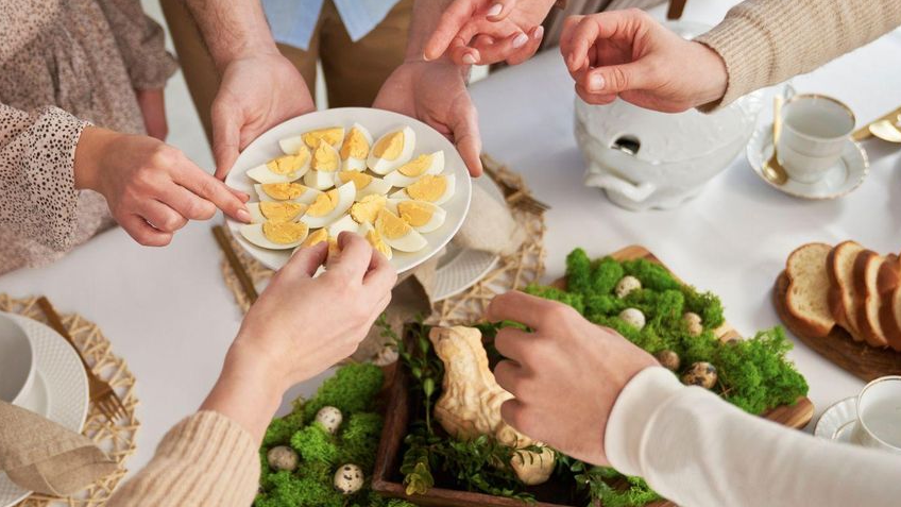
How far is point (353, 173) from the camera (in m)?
1.224
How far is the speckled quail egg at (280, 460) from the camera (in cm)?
108.2
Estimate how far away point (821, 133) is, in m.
1.393
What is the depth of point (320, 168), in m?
1.223
